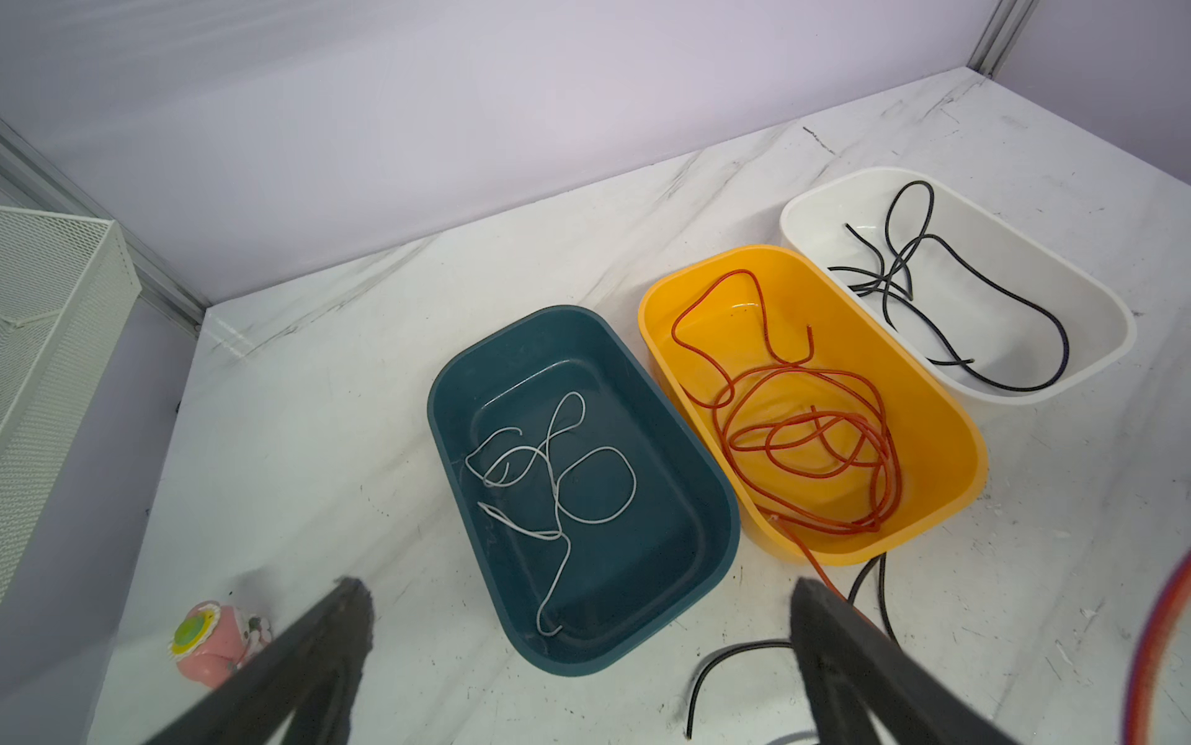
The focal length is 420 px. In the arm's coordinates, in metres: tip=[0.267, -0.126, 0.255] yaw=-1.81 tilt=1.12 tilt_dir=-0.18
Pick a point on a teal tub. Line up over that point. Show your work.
Teal tub: pixel (703, 491)
Where the gripper would land: (627, 675)
Gap right in the picture ≈ 0.064 m
Gap up in the picture ≈ 0.100 m
Picture right, in the arm's axes = (cos(yaw), sin(yaw)) = (cos(-1.81), sin(-1.81)) = (-0.237, -0.972)
Picture up, in the arm's axes = (-sin(yaw), cos(yaw)) = (0.972, -0.237)
Move = gap right × picture right + gap up × picture up = 0.064 × (-0.237, -0.972) + 0.100 × (0.972, -0.237) = (0.082, -0.086) m
Goal = tip + move = (0.267, -0.126) + (0.082, -0.086) = (0.349, -0.212) m
Distance to move = √(0.082² + (-0.086)²) = 0.119 m
Lined up before moving (within 0.02 m)? 0.119 ≥ 0.02, so no
